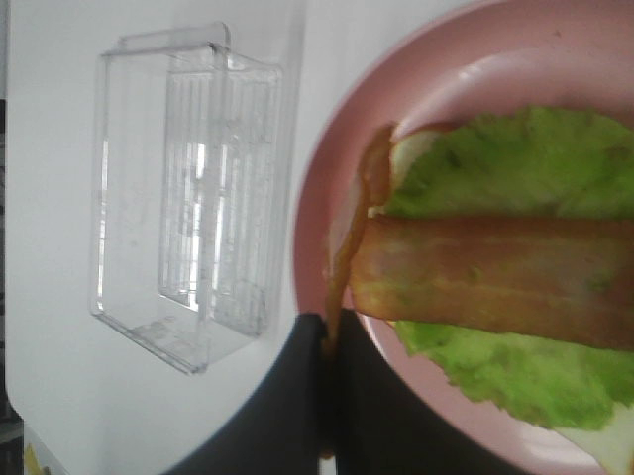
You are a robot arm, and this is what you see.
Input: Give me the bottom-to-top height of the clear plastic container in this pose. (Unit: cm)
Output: 5.0cm
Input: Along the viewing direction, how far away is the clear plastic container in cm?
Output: 35.9cm
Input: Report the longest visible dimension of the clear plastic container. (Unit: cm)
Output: 22.9cm
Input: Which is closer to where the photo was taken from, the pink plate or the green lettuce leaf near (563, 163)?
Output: the green lettuce leaf
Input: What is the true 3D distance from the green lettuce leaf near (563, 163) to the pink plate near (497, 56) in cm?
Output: 5.6cm
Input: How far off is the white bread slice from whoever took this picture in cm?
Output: 16.8cm
